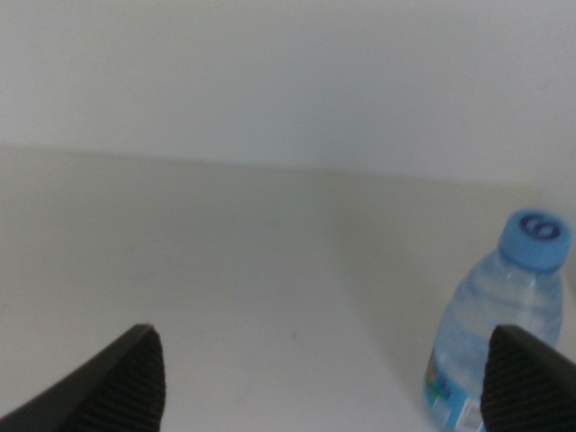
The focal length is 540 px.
The surface at (x=522, y=301) appears at a camera distance of 28 cm.
The bottle at (x=499, y=297) lies at roughly 29 cm from the camera.
The surface at (x=474, y=39) is at a depth of 49 cm.
Judging by eye, the surface at (x=151, y=117) is 57 cm from the camera.
